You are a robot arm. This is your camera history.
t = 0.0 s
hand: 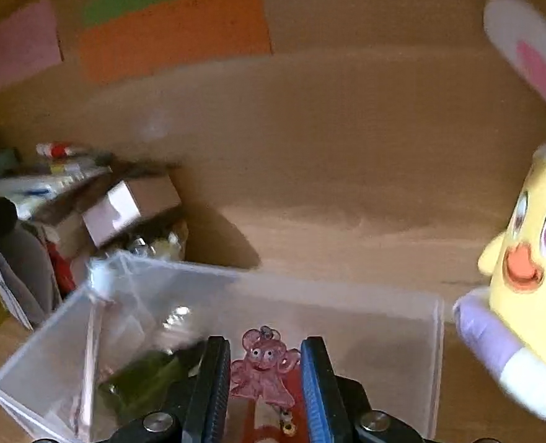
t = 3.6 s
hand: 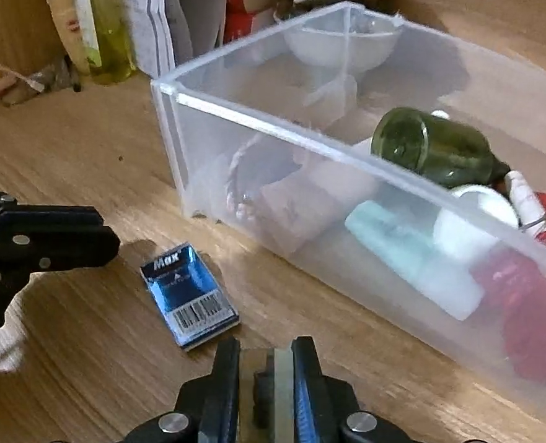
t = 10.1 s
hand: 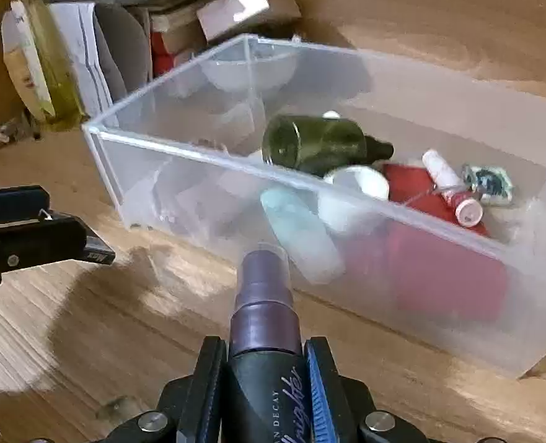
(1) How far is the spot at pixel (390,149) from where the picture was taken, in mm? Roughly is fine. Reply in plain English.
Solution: I'd estimate 260 mm.
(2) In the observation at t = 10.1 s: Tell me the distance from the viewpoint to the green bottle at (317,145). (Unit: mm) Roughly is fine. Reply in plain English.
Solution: Somewhere near 215 mm.
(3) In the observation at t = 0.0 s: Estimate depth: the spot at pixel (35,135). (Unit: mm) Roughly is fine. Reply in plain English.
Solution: That's 420 mm.
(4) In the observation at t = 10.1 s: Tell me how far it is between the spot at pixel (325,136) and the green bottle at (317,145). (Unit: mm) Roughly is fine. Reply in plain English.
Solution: It comes to 8 mm.
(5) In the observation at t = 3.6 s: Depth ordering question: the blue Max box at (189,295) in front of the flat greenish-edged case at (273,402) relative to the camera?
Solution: No.
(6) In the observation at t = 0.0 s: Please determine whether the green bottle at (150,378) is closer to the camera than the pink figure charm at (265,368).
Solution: No.
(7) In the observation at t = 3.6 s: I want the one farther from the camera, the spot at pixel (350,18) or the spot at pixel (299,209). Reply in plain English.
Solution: The spot at pixel (350,18) is deeper.
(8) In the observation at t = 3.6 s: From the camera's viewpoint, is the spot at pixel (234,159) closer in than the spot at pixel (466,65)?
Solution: Yes.
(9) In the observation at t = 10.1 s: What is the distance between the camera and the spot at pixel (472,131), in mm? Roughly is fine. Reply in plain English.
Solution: The depth is 238 mm.
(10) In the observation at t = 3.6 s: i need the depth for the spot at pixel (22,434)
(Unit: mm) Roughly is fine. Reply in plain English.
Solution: Approximately 114 mm.
